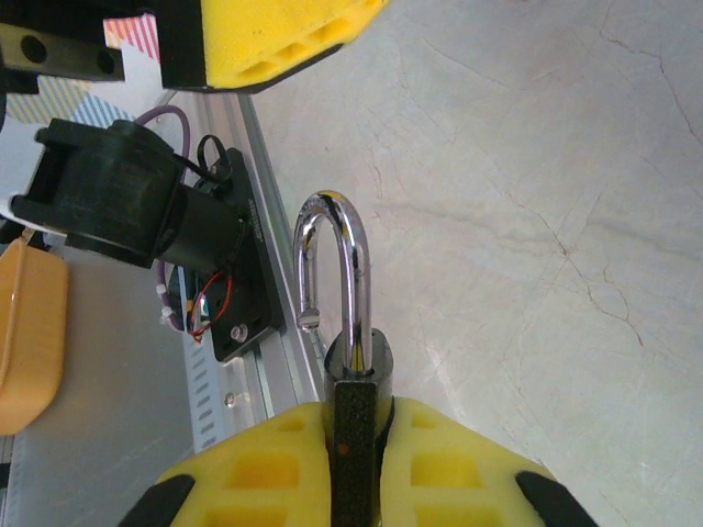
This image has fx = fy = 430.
In this picture, how far from the camera is the spot at <337, 310>?
a) 50.1 cm
b) 28.4 cm
c) 9.1 cm
d) 16.1 cm
b
Has the spot at <380, 179> got more than 43 cm of space between it and the camera?
a) No
b) Yes
a
Need to know the nearer one: the spot at <158, 96> or the spot at <81, 234>.
a) the spot at <158, 96>
b) the spot at <81, 234>
b
delta depth the spot at <674, 98> vs the spot at <698, 382>?
a) 3.2 cm
b) 6.5 cm
c) 13.3 cm
a
How far off is the spot at <528, 445> from whoever took this picture?
a) 19.2 cm
b) 48.6 cm
c) 30.6 cm
a
Between the spot at <337, 310> and the spot at <81, 234>, how far is it?
a) 8.4 cm
b) 4.4 cm
c) 16.1 cm
c
Measure the spot at <674, 98> to the spot at <380, 179>, straight line.
a) 10.2 cm
b) 40.7 cm
c) 16.1 cm
d) 25.6 cm
c
